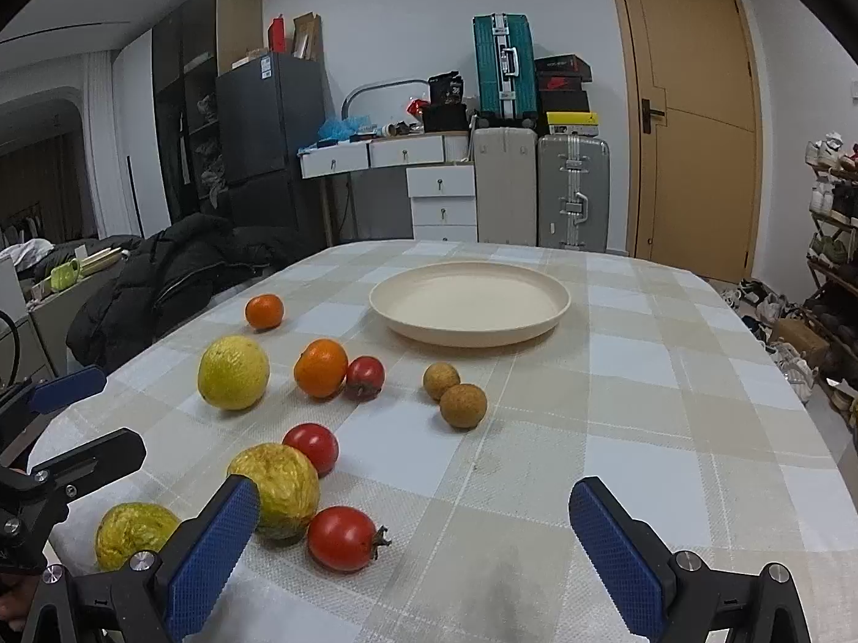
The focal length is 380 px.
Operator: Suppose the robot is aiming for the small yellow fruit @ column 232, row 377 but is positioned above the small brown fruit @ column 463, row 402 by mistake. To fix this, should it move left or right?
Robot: left
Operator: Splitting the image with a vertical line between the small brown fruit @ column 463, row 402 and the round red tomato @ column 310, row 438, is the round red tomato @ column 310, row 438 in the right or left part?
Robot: left
